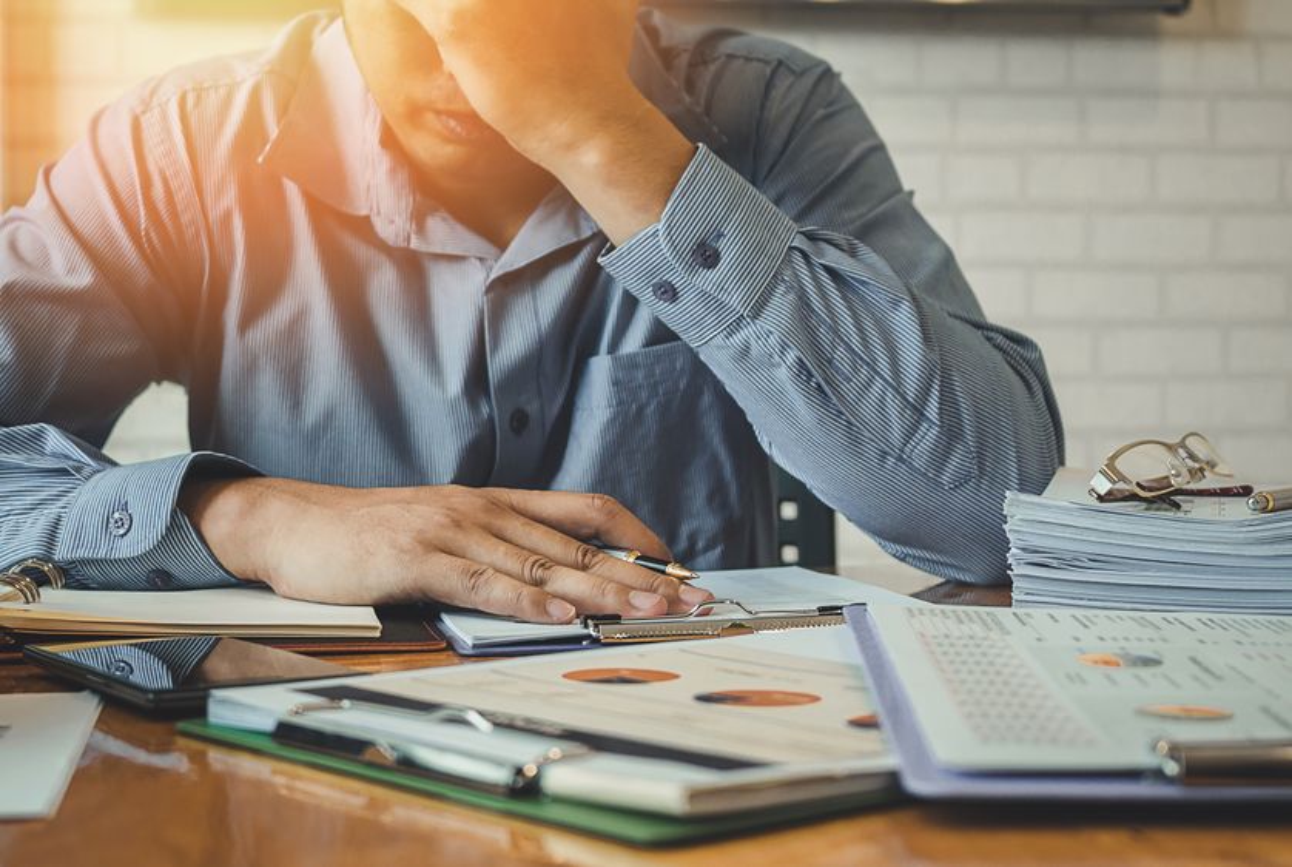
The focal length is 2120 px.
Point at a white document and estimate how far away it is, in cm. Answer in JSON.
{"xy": [657, 710], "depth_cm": 60.6}
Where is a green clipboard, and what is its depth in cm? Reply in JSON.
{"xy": [555, 807], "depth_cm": 55.7}
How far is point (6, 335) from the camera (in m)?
1.029
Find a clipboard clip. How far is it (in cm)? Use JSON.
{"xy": [709, 620], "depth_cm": 77.5}
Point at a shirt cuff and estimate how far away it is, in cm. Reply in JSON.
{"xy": [133, 506], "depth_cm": 87.8}
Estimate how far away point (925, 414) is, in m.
0.950
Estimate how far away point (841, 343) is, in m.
0.937
